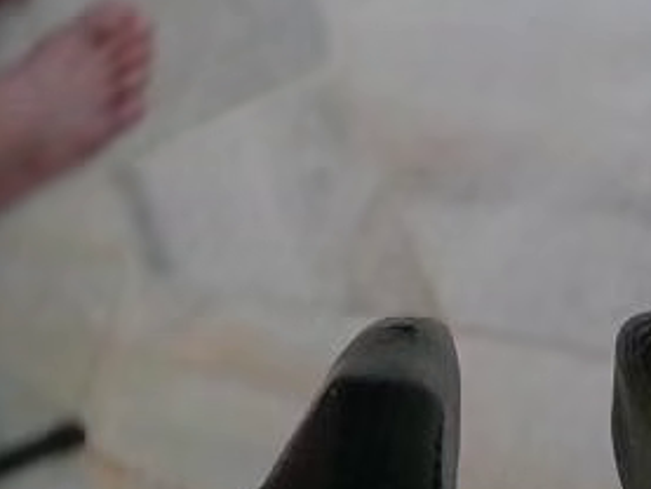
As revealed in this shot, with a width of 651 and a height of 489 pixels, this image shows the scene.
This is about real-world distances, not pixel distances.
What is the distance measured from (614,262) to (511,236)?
7.5 cm

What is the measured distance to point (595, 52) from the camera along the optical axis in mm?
644

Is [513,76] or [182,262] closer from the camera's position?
[513,76]

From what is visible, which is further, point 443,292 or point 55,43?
point 55,43

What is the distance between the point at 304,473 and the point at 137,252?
0.736 meters

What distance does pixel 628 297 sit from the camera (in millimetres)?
622

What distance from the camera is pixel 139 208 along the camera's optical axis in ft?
2.592

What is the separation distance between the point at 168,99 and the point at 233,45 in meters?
0.070

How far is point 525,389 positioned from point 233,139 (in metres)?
0.297

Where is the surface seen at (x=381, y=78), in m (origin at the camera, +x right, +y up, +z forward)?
(0.043, 0.123, 0.706)

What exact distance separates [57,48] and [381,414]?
0.773m

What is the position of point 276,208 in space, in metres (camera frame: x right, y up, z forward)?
(-0.036, 0.028, 0.733)

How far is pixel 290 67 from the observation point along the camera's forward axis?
2.420ft

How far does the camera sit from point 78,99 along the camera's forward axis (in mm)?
785

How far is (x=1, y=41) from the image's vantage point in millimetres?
857

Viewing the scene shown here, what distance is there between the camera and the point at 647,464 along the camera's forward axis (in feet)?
0.279

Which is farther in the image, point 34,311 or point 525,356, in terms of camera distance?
point 34,311

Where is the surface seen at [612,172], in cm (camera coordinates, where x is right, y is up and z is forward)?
(19.7, 5.0, 63.3)

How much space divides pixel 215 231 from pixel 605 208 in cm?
30.2

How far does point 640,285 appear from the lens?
2.033 ft

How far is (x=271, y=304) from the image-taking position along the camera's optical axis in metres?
0.729
